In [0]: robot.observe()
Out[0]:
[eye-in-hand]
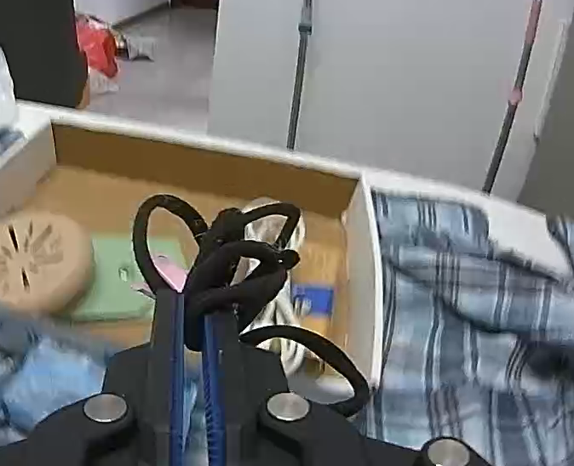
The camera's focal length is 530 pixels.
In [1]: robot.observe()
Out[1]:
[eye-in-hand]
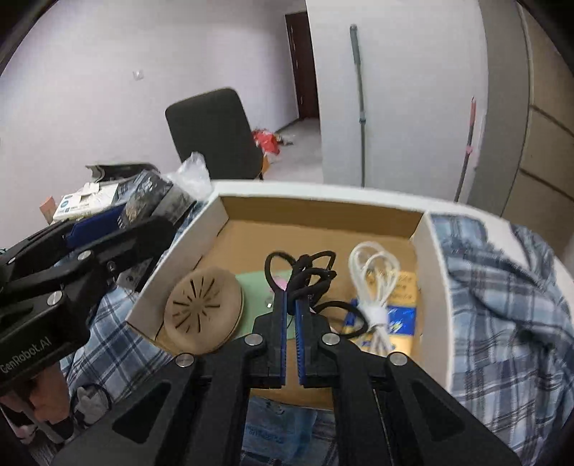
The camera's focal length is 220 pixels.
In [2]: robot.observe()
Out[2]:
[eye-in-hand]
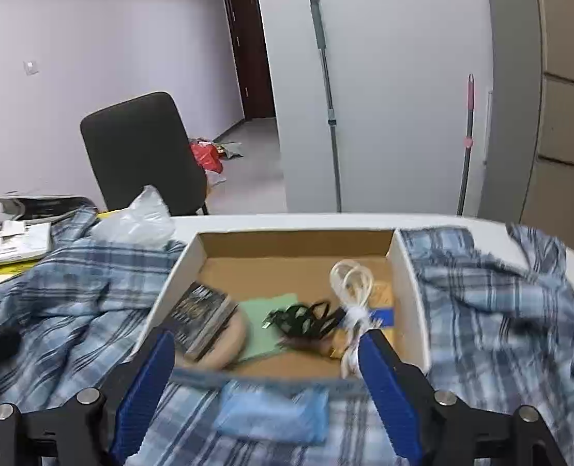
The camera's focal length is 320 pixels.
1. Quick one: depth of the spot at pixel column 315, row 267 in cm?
36.4 cm
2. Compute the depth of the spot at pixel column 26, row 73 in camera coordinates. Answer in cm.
113.0 cm
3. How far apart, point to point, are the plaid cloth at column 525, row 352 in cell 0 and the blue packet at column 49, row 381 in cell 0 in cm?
26.8 cm
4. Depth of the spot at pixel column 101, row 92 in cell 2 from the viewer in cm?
174.0 cm
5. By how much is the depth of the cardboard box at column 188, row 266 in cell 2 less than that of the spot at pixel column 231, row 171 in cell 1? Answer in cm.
66.7 cm
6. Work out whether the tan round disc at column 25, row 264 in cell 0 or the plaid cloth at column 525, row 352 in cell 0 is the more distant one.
the plaid cloth
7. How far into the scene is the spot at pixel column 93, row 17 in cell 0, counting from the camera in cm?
262.1 cm
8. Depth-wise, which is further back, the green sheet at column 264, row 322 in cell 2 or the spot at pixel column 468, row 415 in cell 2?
the green sheet at column 264, row 322 in cell 2
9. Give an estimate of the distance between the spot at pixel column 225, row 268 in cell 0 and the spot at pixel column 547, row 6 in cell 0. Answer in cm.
137.6 cm
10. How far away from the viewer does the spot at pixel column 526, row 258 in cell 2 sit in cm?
34.6 cm
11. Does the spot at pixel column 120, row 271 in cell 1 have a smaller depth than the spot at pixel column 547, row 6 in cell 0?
yes
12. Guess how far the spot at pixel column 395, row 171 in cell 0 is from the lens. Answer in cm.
148.7 cm
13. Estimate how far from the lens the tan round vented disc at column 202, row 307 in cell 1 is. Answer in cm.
16.4 cm
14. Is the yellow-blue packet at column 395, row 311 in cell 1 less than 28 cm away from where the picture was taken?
yes
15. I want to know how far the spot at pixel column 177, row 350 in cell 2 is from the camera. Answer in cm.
24.0 cm
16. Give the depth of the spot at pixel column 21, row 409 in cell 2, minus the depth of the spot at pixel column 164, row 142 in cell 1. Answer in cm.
-132.4 cm
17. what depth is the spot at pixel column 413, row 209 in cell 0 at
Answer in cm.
43.0 cm
